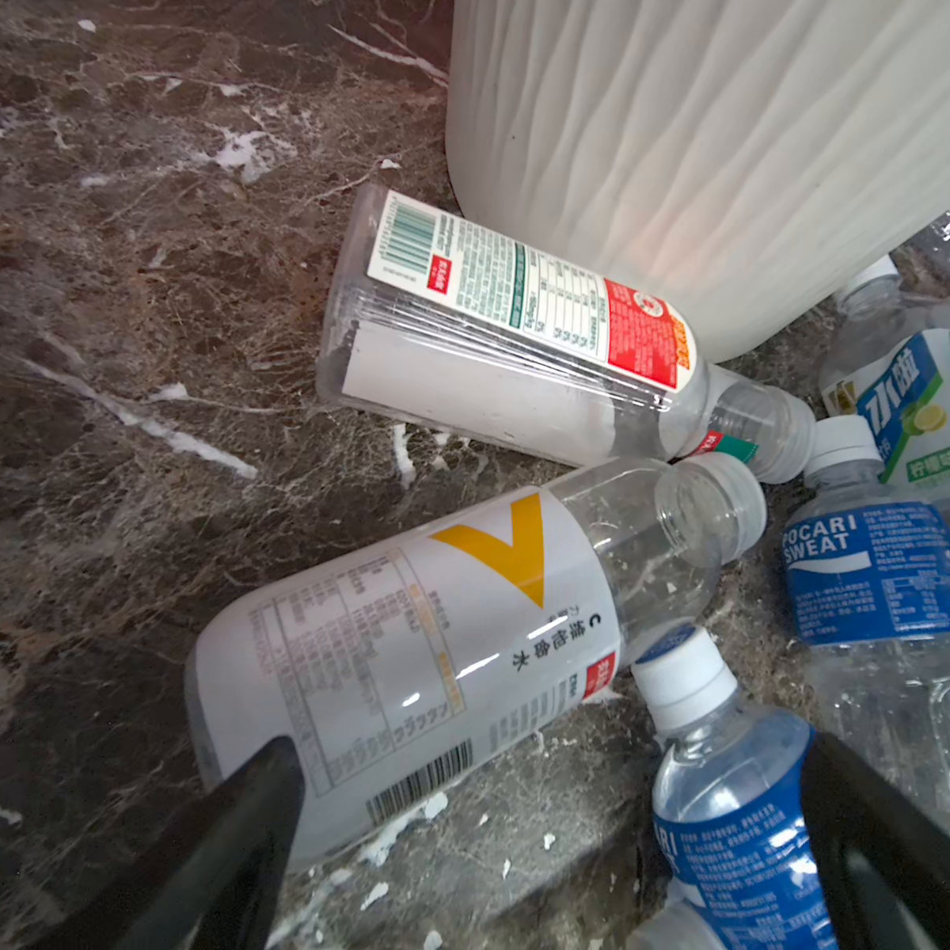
How far is the yellow-marked bottle near (428, 626) from where the picture was taken?
A: 0.26 m B: 0.07 m C: 0.13 m D: 0.50 m
Answer:
C: 0.13 m
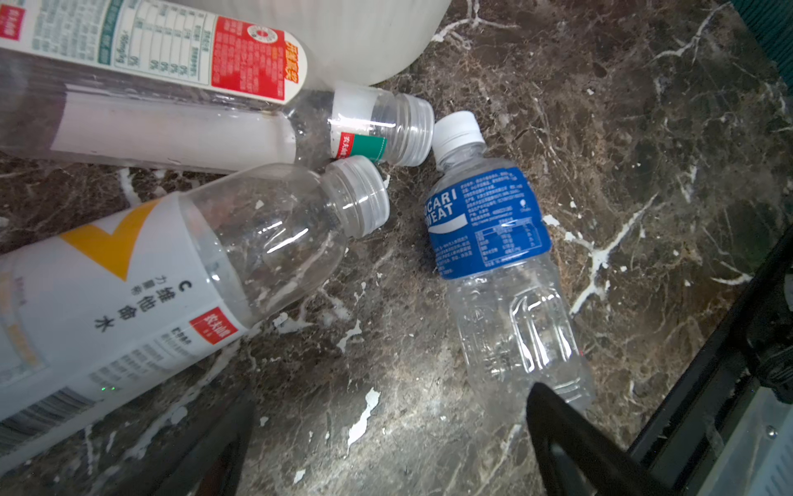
How far is the blue-labelled bottle near (494, 240) from where the picture was taken?
A: 0.06 m B: 0.30 m C: 0.14 m
Answer:
C: 0.14 m
